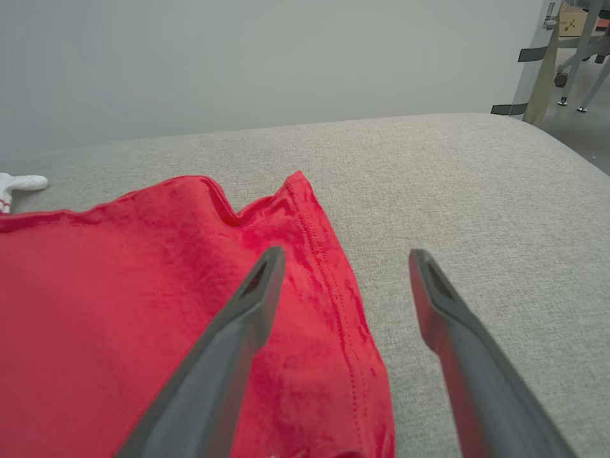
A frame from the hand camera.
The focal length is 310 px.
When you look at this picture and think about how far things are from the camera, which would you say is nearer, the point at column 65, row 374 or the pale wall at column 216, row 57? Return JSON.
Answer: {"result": "point at column 65, row 374"}
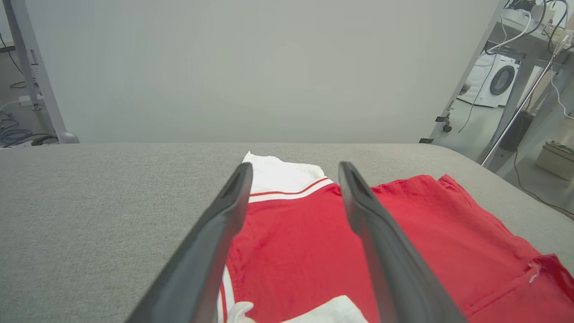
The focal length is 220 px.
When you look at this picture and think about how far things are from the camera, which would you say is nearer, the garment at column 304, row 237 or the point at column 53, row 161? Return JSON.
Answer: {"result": "garment at column 304, row 237"}
